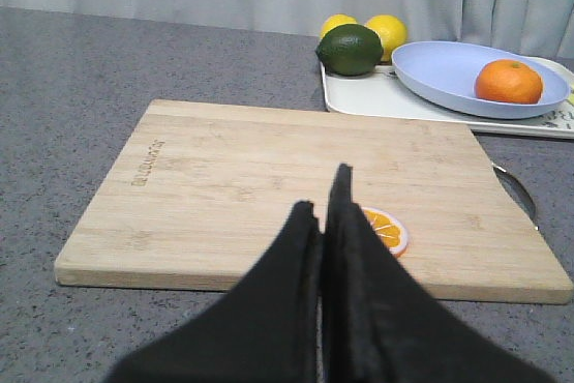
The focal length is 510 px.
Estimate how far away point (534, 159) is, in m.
0.528
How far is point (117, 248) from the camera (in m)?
0.321
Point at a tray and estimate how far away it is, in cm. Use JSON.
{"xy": [378, 94], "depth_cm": 63.7}
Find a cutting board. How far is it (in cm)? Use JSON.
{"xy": [203, 184], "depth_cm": 39.3}
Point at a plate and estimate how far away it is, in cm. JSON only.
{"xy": [440, 70], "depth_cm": 73.5}
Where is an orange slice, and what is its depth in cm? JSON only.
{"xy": [389, 229], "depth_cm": 36.3}
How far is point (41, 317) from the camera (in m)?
0.288
